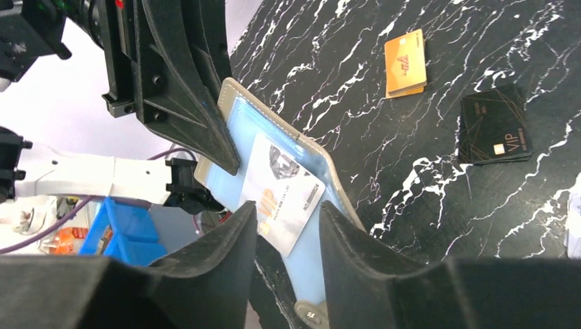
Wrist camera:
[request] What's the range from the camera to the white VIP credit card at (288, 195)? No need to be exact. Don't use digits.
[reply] one hundred eighty-six millimetres
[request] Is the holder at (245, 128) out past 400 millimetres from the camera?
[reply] nope
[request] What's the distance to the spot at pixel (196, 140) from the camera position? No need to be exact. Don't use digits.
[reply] two hundred twelve millimetres
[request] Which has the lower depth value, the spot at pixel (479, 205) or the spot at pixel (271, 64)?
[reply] the spot at pixel (479, 205)
